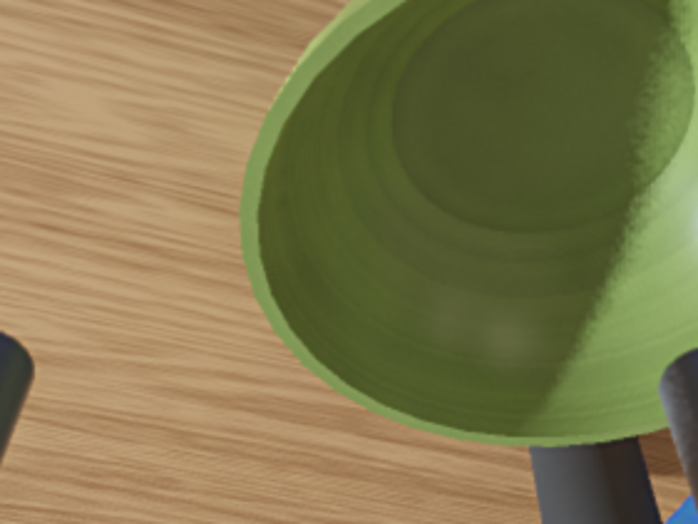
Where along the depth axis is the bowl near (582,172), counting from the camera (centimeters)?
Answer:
Approximately 18.8 centimeters.
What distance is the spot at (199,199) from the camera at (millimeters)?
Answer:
Approximately 199 millimeters.
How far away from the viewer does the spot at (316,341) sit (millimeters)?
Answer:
Approximately 174 millimeters.
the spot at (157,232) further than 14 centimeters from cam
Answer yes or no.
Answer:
Yes.
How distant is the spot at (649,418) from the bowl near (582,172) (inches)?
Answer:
Approximately 2.0 inches.
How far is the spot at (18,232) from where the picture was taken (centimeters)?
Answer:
Approximately 20.6 centimeters.
